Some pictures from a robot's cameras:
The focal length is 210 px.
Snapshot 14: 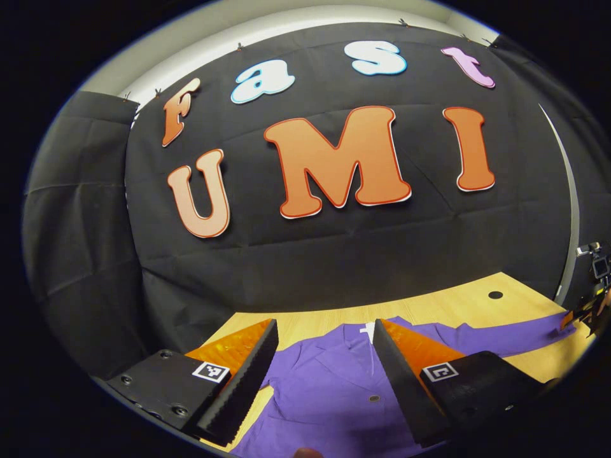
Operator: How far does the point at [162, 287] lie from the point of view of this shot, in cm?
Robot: The depth is 45.8cm.
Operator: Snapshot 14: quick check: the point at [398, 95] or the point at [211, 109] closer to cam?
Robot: Going with the point at [398, 95].
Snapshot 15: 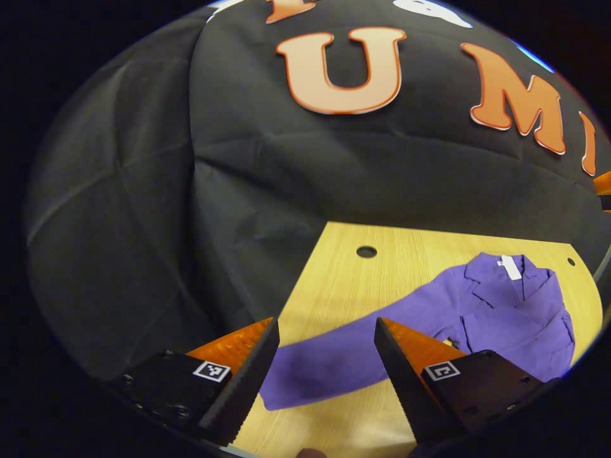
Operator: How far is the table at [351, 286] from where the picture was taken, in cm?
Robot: I'd say 41.0cm.
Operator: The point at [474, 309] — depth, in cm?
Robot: Its depth is about 27.4cm.
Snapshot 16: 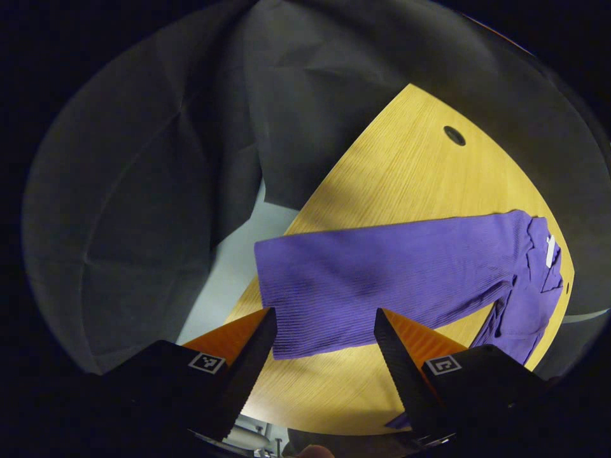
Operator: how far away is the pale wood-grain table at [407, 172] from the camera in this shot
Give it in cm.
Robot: 23.6cm.
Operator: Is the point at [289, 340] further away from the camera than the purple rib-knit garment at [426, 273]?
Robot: No.
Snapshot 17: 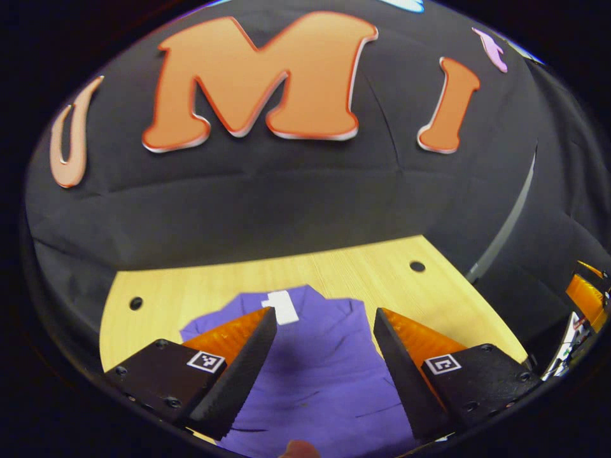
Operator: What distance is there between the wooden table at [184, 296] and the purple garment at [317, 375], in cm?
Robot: 40.7cm
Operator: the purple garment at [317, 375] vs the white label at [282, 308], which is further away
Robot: The white label lies farther out.
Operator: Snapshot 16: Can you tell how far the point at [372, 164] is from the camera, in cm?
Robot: That's 23.3cm.
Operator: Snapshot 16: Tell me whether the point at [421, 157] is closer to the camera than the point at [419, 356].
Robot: No.
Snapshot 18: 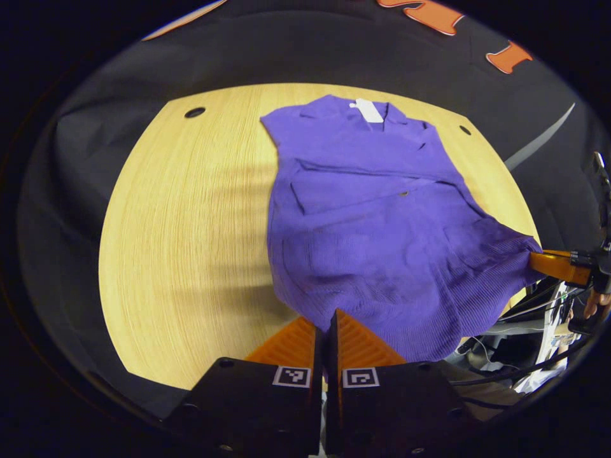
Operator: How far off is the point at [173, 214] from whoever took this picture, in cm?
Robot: It's 25.6cm away.
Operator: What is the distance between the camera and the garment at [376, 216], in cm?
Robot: Maybe 27.8cm.
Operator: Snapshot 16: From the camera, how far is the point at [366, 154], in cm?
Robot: The depth is 23.6cm.
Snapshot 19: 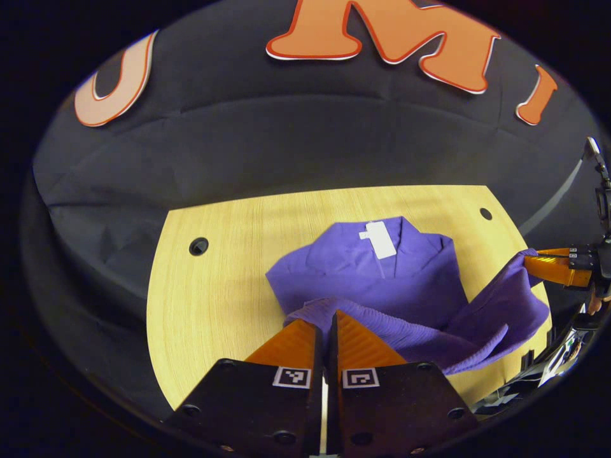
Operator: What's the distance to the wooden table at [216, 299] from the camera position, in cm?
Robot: 35.4cm or so.
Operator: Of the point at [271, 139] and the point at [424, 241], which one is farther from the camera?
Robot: That's the point at [424, 241].
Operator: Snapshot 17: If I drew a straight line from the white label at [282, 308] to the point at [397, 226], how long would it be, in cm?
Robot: Somewhere around 40.2cm.
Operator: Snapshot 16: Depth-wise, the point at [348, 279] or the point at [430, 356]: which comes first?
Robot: Looks like the point at [430, 356].
